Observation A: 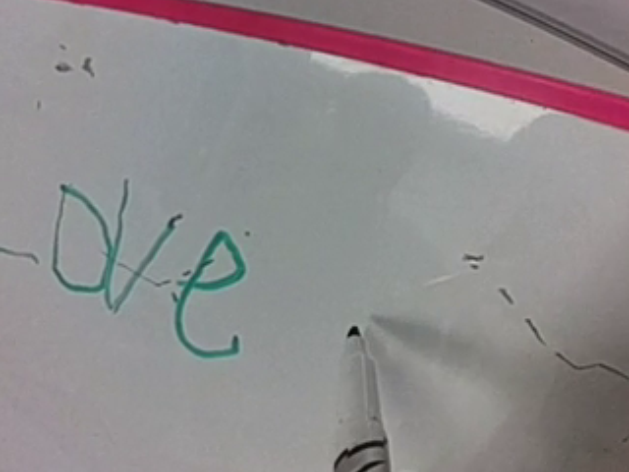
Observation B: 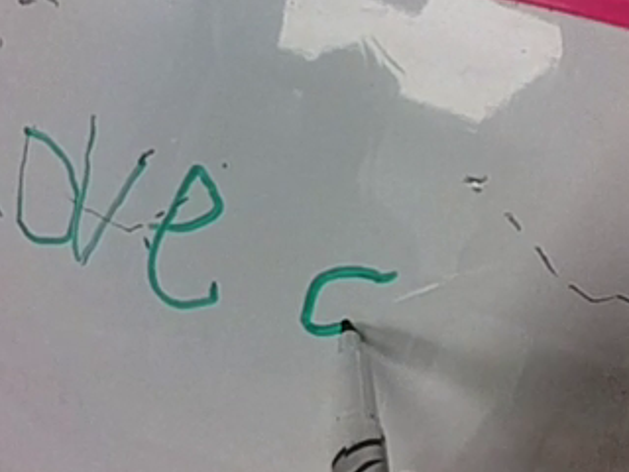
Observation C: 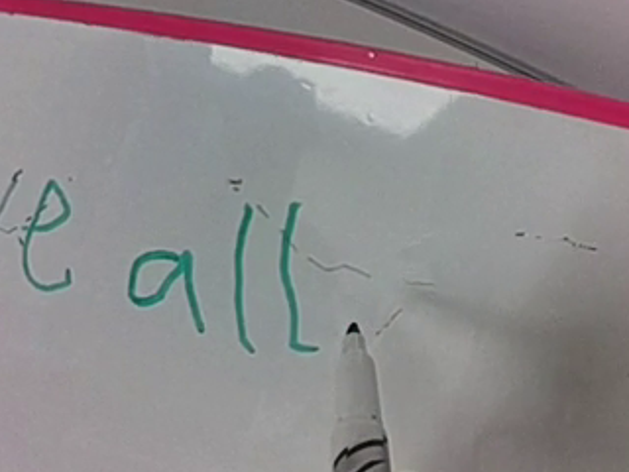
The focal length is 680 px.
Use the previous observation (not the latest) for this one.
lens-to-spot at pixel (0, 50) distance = 16.8 cm
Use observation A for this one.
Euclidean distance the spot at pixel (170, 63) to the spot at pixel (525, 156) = 8.8 cm
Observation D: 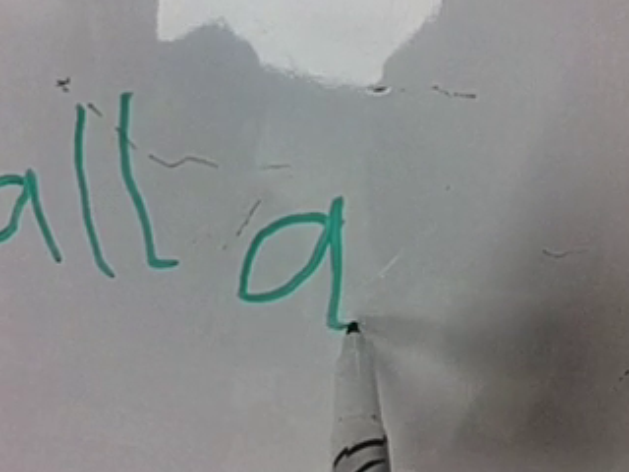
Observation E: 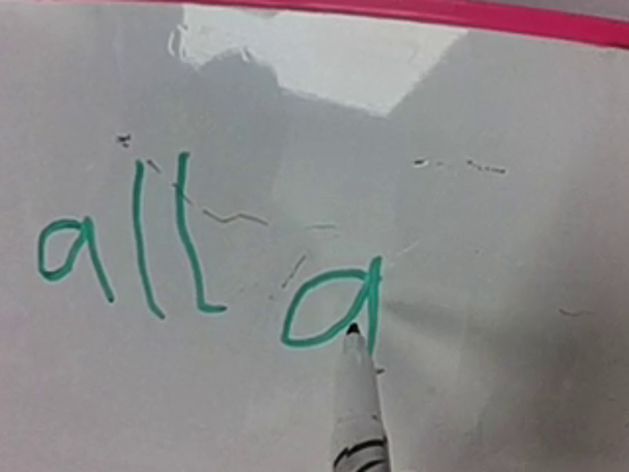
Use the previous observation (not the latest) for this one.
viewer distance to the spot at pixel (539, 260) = 12.9 cm
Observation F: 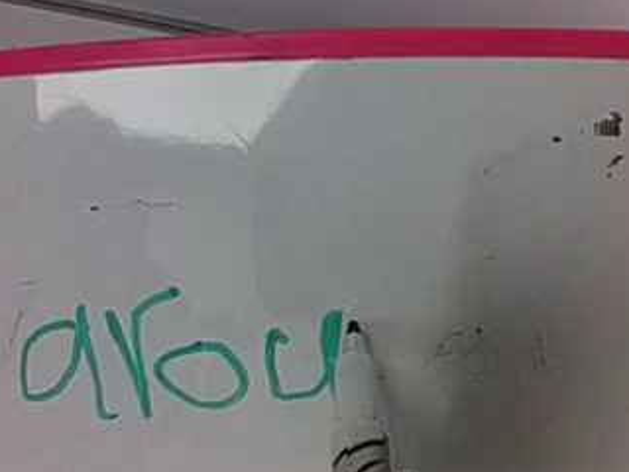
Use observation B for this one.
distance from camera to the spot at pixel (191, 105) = 14.8 cm
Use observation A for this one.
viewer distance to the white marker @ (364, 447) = 10.1 cm
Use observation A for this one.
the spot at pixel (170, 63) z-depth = 16.0 cm
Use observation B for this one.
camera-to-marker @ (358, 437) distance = 11.2 cm
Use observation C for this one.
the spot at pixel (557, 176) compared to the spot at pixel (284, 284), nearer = the spot at pixel (557, 176)
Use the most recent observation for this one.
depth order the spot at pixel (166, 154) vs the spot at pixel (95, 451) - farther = the spot at pixel (95, 451)
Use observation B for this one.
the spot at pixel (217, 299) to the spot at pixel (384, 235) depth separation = 2.4 cm
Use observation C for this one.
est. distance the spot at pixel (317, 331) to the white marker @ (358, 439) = 6.6 cm
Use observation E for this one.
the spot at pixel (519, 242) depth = 13.9 cm
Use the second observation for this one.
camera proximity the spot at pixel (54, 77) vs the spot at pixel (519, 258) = the spot at pixel (519, 258)
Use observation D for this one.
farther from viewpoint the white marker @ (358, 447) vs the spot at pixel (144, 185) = the spot at pixel (144, 185)
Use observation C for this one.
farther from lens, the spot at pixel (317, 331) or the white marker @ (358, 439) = the spot at pixel (317, 331)
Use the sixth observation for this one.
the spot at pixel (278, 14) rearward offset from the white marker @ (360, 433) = 52.0 cm
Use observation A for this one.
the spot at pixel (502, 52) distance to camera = 56.7 cm
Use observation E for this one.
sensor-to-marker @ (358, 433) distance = 11.5 cm
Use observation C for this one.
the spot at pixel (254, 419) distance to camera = 19.2 cm
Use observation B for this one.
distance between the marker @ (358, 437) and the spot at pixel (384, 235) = 4.3 cm
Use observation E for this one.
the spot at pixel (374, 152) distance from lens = 14.3 cm
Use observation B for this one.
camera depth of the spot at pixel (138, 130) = 15.6 cm
